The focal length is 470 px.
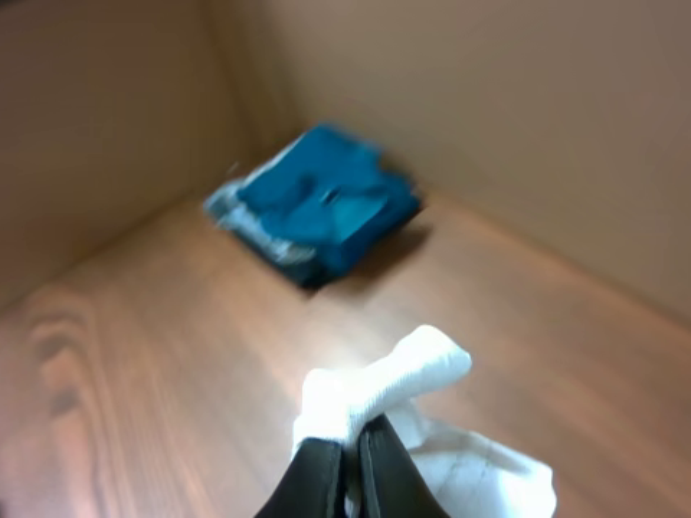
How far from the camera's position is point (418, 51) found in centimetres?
58.3

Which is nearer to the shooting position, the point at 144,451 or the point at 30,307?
the point at 144,451

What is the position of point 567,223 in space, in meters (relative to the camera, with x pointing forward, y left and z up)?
(0.560, -0.272, 0.043)

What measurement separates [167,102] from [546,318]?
29.72 inches

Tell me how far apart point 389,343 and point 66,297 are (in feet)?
1.983

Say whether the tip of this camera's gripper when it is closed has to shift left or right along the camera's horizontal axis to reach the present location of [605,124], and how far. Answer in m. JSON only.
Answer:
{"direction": "right", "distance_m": 0.244}

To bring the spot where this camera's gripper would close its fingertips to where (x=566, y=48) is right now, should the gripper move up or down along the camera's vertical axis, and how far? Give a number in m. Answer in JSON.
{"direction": "up", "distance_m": 0.228}

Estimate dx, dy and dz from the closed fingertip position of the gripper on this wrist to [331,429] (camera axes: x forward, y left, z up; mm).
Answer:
(-15, 5, 6)

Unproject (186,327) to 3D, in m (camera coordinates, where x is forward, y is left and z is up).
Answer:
(0.706, 0.238, -0.102)

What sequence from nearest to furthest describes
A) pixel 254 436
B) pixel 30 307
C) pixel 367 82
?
pixel 254 436, pixel 367 82, pixel 30 307

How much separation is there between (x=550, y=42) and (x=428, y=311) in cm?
33.7

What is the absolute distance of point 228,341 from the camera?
0.663 m

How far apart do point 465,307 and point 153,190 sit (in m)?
0.661

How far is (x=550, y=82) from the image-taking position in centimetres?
45.5

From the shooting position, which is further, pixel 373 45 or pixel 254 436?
pixel 373 45

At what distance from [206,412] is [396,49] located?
1.741 feet

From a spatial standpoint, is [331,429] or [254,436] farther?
[254,436]

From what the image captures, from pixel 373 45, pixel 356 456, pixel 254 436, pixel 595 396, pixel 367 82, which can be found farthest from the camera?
pixel 367 82

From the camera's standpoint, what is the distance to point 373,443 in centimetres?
7.4

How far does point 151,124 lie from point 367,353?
0.610 m

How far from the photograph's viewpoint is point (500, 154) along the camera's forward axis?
0.583 m

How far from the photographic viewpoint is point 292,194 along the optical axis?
2.334 ft

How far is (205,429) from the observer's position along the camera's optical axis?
22.57 inches

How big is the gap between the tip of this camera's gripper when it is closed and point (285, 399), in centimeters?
50.5

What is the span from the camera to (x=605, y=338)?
51.8 cm

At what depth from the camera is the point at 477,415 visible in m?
0.497

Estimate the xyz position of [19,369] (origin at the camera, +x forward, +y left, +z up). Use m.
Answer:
(0.738, 0.508, -0.172)
